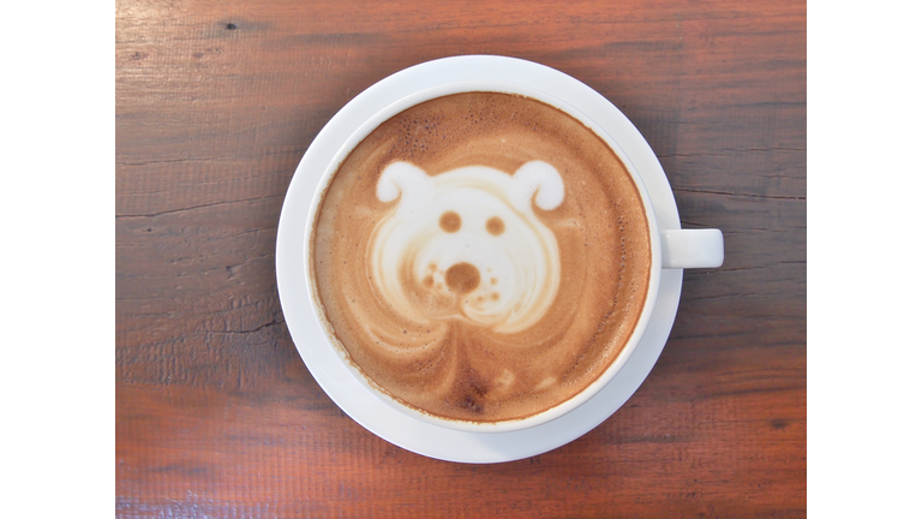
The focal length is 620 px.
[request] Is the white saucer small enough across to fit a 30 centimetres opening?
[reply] Yes
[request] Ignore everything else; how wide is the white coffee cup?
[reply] The white coffee cup measures 11.4 centimetres across.
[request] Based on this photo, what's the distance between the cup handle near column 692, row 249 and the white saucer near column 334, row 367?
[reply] The cup handle near column 692, row 249 and the white saucer near column 334, row 367 sit about 13.3 centimetres from each other.
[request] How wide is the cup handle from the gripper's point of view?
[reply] The width across the cup handle works out to 1.2 centimetres.
